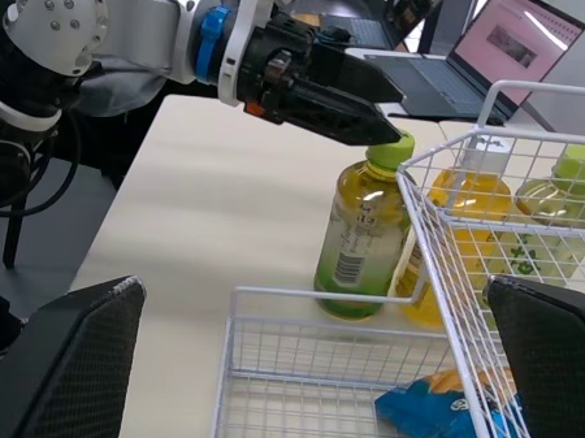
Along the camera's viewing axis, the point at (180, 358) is 34.9 cm out.
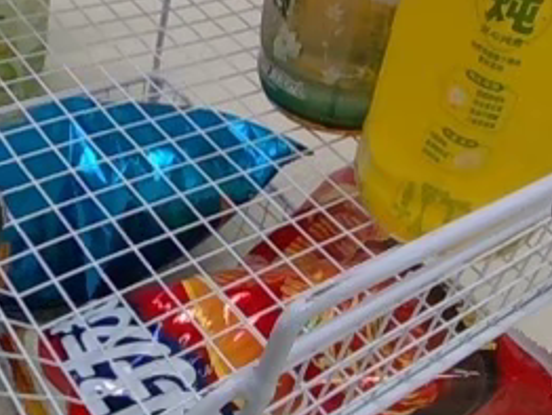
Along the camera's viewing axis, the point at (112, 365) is 27.0 cm out.
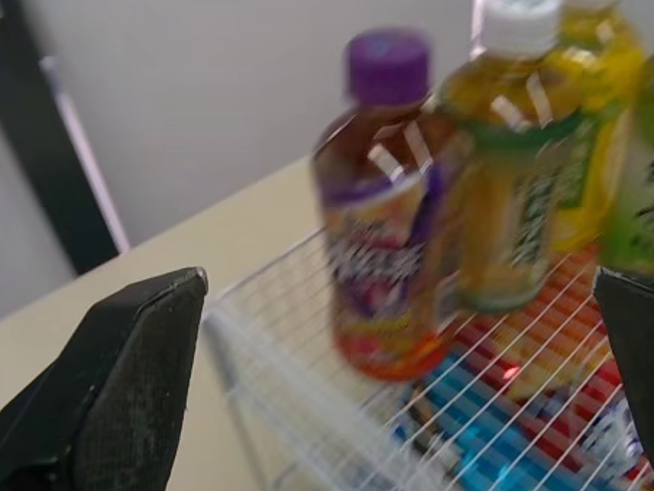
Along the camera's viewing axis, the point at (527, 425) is 28.6 cm out.
